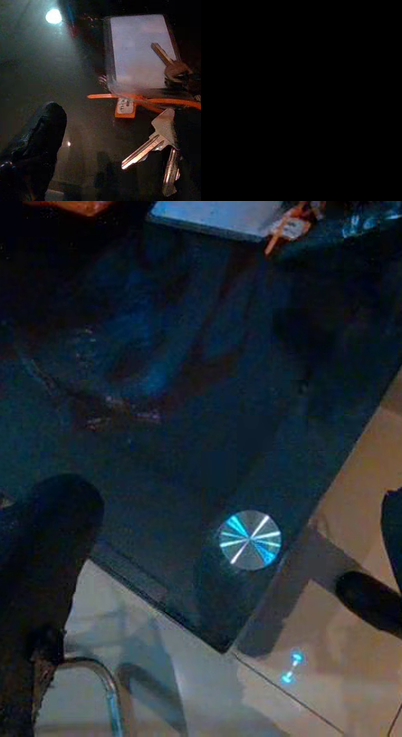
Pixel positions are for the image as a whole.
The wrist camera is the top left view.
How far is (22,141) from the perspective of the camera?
0.065m

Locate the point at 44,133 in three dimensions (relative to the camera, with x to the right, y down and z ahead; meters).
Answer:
(-0.024, 0.014, 0.073)

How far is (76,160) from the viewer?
0.133 meters

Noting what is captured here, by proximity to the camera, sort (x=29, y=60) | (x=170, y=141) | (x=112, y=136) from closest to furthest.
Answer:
(x=170, y=141), (x=112, y=136), (x=29, y=60)

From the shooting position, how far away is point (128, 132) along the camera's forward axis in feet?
0.438

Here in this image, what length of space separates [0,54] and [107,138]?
0.165 m

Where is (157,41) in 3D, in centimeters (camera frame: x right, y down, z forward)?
(5.5, -5.7, 15.9)

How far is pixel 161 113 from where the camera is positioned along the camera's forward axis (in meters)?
0.112

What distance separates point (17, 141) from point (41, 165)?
0.013 m

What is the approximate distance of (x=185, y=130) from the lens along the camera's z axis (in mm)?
83

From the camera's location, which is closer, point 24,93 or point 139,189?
point 139,189

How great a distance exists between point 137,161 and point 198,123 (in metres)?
0.053

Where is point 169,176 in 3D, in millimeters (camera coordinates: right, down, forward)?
(44, 49, 107)

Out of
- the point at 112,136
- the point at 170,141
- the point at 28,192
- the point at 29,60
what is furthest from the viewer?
the point at 29,60

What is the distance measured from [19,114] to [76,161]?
73 millimetres

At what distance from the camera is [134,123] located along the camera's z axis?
5.37 inches

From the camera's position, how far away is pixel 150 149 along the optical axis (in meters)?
0.107

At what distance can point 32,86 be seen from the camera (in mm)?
172

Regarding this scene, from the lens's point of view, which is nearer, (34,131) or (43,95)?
(34,131)

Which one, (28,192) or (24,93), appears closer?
(28,192)

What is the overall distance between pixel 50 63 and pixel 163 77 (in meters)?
0.118

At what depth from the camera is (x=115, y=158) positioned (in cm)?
12.8

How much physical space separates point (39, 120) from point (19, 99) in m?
0.105
